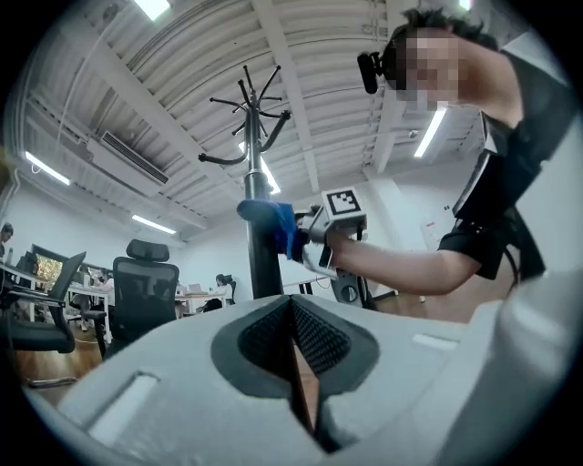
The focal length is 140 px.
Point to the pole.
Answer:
(262, 256)

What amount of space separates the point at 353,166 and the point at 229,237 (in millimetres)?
3810

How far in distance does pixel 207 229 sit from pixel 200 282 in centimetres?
162.7

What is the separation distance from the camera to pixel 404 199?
8.824 ft

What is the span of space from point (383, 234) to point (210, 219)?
15.802 ft

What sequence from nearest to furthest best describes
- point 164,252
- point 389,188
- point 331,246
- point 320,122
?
point 331,246 < point 164,252 < point 320,122 < point 389,188

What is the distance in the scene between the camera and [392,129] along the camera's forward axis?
1858 mm

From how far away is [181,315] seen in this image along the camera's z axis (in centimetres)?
214.8

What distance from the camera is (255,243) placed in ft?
0.758

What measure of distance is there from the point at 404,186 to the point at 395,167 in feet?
1.884

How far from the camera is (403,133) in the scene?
2197mm

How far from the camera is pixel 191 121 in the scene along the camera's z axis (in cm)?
149.4

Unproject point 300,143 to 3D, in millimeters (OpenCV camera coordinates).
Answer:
(173, -1615, 2336)

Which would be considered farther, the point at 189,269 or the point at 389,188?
the point at 189,269

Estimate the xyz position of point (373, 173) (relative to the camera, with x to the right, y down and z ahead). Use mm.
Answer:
(2069, -1392, 2990)

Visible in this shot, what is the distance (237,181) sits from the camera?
9.453ft

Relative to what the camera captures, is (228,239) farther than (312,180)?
Yes

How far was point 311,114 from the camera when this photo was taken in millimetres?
1859
